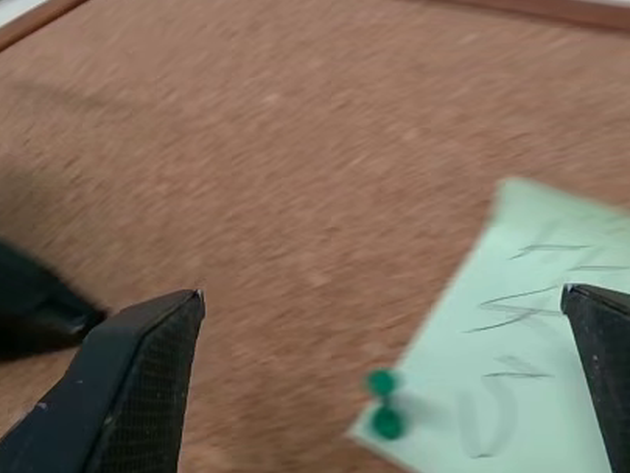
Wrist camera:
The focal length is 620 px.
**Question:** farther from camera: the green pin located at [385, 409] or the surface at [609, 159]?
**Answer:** surface at [609, 159]

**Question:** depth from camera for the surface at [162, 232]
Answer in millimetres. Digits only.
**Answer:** 171

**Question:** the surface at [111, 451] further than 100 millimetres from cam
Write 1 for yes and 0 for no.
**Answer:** 0

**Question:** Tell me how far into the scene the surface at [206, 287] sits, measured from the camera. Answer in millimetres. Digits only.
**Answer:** 154

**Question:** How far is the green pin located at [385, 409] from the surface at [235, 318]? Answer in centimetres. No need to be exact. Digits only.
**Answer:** 4

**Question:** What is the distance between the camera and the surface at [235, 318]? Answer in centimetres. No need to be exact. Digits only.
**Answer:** 15

